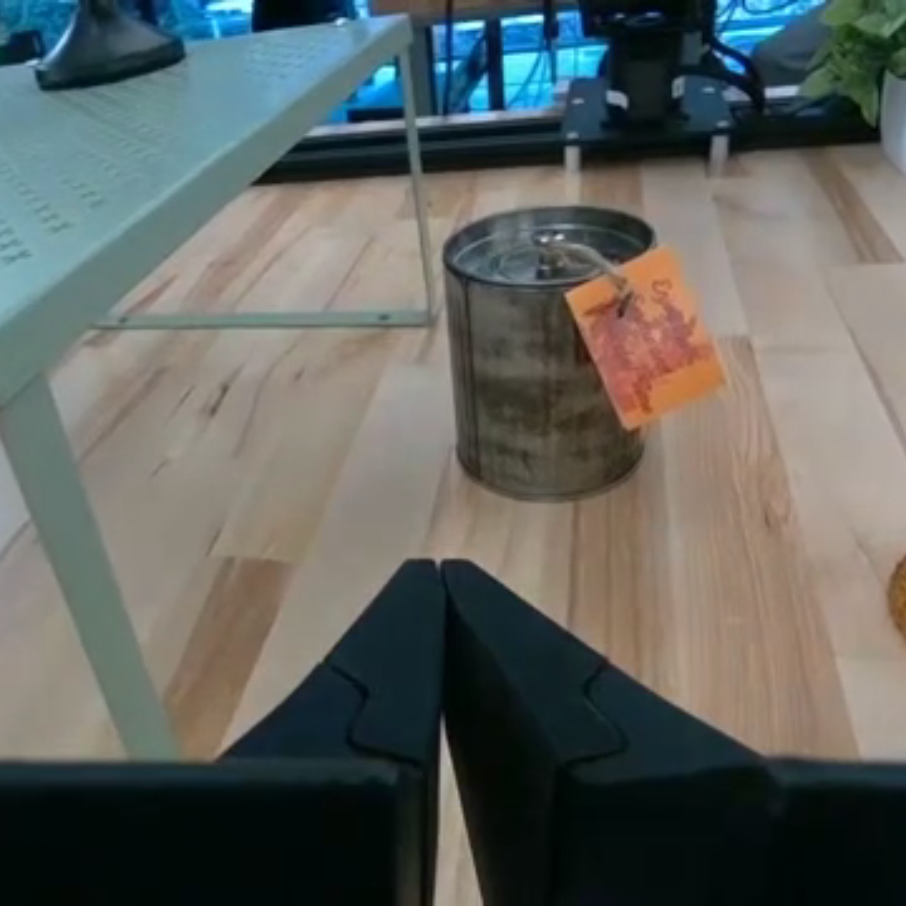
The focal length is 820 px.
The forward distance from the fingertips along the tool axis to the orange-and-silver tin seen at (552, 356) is 176mm.
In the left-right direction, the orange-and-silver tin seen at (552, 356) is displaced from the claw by 52mm right.
